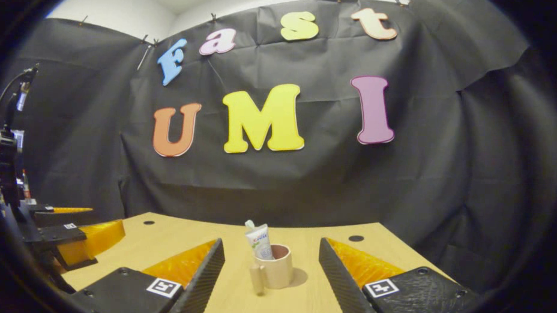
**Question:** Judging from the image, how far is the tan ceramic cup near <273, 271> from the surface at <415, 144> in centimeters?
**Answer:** Around 68.9 cm.

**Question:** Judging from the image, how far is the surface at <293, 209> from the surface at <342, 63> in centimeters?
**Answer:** Around 74.4 cm.

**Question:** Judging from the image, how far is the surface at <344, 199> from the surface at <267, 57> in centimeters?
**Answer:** Around 81.0 cm.

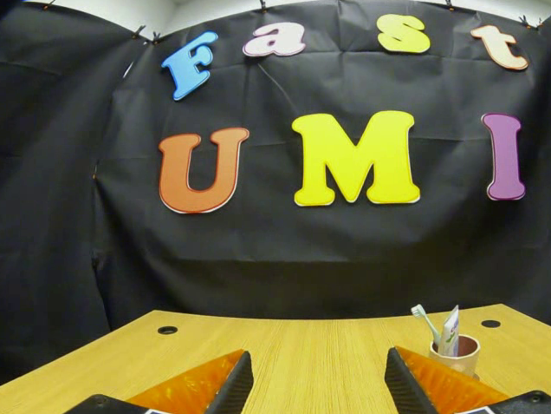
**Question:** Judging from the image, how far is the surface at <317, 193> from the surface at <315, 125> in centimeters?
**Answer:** Around 21.2 cm.

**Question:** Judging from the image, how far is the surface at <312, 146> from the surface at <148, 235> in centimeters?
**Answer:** Around 55.9 cm.

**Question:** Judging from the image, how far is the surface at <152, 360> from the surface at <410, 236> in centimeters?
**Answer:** Around 68.0 cm.

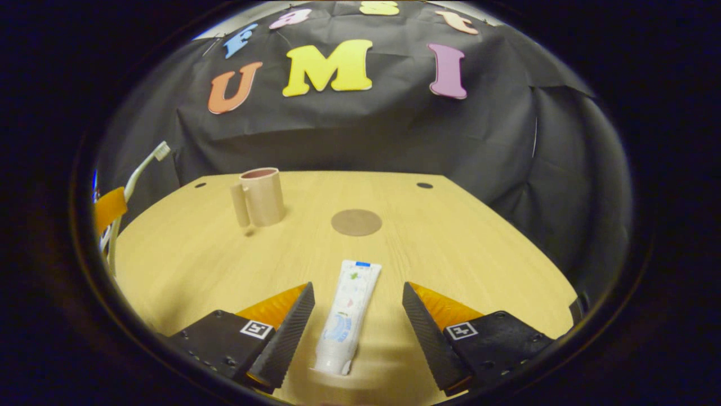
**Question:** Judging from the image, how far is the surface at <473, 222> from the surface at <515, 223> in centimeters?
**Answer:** Around 59.8 cm.

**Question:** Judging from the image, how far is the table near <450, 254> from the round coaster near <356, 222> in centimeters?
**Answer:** Around 17.6 cm.

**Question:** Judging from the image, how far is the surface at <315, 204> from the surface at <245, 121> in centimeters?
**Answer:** Around 61.6 cm.

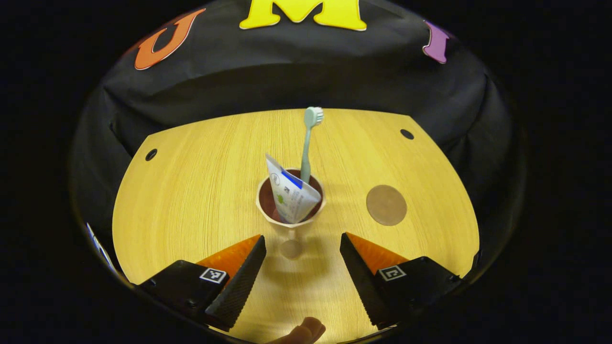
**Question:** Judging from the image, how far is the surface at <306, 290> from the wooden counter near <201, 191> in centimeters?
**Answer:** Around 27.2 cm.

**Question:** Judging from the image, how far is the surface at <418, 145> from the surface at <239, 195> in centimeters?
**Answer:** Around 51.3 cm.

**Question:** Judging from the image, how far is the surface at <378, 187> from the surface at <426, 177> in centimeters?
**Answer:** Around 16.7 cm.

